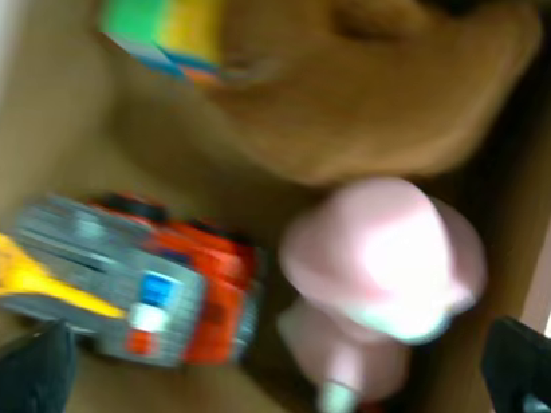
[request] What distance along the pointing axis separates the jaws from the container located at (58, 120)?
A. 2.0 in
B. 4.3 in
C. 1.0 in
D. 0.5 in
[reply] B. 4.3 in
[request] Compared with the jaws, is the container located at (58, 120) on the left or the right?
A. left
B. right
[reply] A. left
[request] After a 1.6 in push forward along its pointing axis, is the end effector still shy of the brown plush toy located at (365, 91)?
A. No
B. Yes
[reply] B. Yes
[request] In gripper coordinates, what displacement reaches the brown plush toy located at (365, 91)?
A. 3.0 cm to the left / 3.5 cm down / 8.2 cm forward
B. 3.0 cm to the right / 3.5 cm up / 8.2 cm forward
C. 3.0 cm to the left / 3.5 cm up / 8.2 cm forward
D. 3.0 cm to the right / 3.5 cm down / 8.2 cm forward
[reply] B. 3.0 cm to the right / 3.5 cm up / 8.2 cm forward
